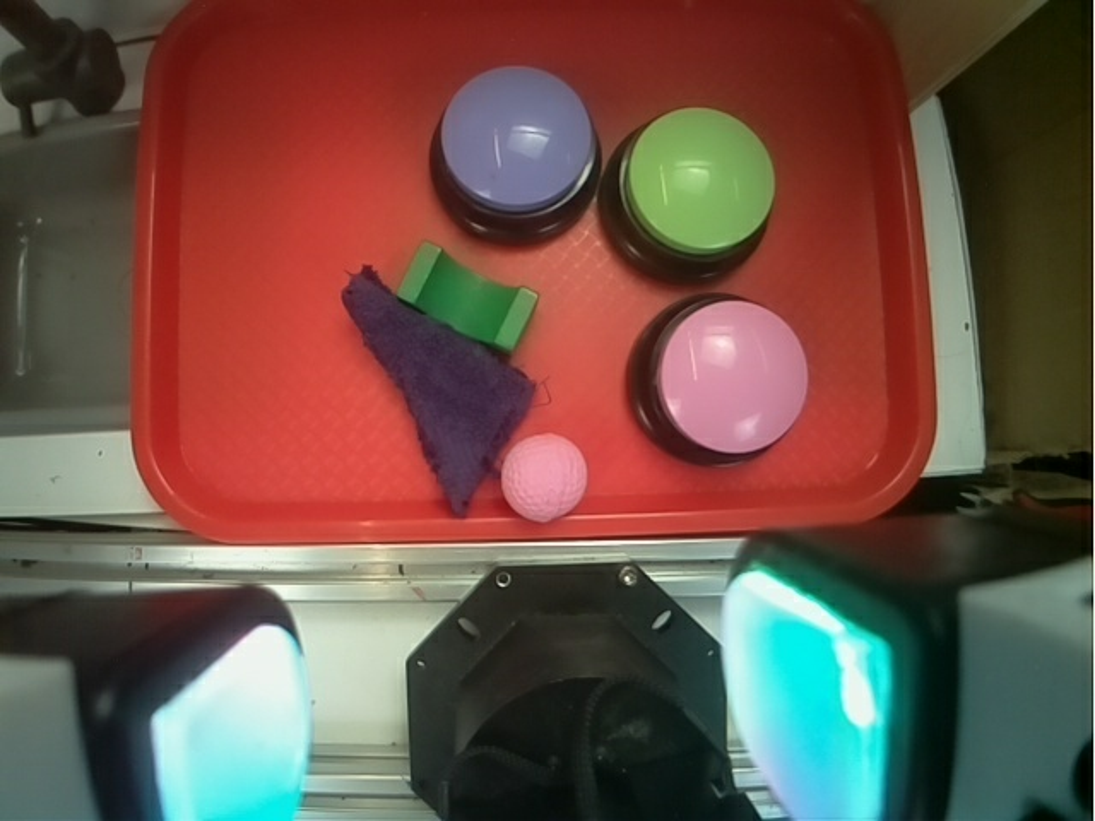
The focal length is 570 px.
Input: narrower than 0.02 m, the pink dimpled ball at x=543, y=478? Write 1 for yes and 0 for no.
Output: 0
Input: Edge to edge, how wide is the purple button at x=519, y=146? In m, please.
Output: My estimate is 0.073 m.
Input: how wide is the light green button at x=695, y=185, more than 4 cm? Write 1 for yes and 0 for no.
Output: 1
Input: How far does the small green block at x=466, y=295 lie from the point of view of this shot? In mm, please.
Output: 277 mm.
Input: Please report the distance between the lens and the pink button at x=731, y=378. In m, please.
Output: Its depth is about 0.259 m.
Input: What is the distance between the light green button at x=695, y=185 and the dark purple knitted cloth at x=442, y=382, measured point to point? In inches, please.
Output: Somewhere around 5.9 in.
